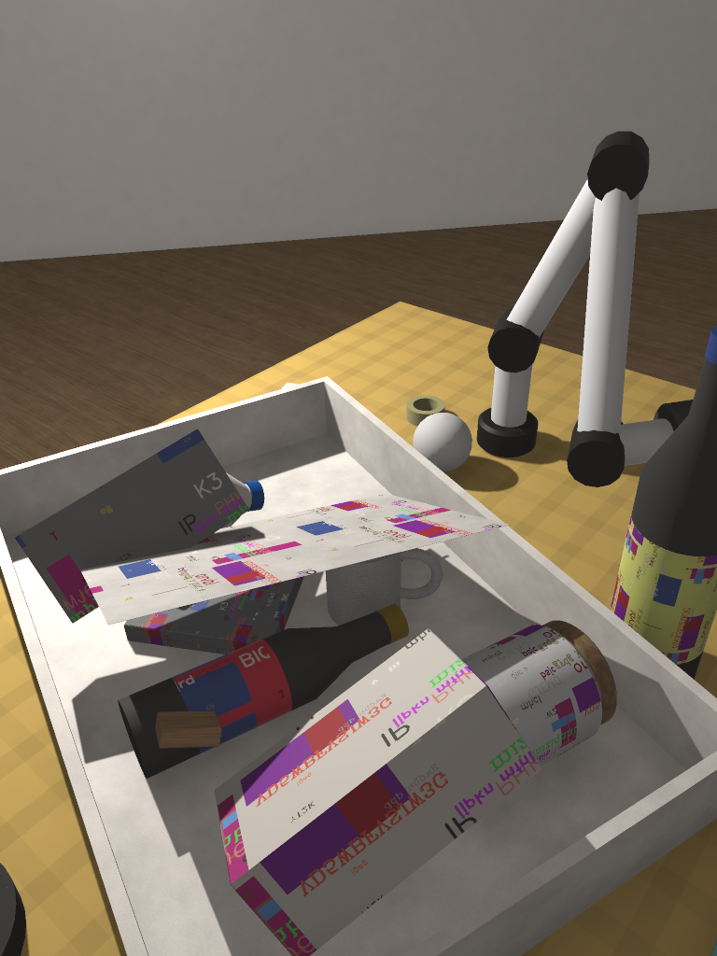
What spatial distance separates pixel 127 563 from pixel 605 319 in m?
0.49

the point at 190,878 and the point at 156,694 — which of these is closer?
the point at 190,878

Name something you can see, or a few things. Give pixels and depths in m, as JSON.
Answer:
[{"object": "bottle", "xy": [255, 682], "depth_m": 0.590}, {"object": "box", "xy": [133, 519], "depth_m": 0.653}]

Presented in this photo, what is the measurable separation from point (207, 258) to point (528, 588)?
3.25 m

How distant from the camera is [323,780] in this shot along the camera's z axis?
43.3 centimetres

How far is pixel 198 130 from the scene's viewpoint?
11.402ft

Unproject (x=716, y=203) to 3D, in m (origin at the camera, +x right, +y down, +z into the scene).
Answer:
(1.835, -1.404, 4.077)

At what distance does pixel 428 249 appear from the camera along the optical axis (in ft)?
12.03

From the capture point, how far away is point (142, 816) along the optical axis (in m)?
0.56

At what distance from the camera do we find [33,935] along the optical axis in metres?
0.50

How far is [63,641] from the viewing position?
701mm

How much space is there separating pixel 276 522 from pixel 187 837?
0.899 feet

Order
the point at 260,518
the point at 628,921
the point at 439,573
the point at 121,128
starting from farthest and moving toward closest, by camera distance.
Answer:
the point at 121,128 > the point at 260,518 > the point at 439,573 > the point at 628,921

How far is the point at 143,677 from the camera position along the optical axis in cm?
66.6

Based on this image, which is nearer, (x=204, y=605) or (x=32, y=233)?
(x=204, y=605)

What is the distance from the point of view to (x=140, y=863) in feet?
1.75

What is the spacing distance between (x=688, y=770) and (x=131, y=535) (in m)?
0.44

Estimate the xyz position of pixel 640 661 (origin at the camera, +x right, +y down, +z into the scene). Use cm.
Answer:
(21.0, 13.6, 59.1)
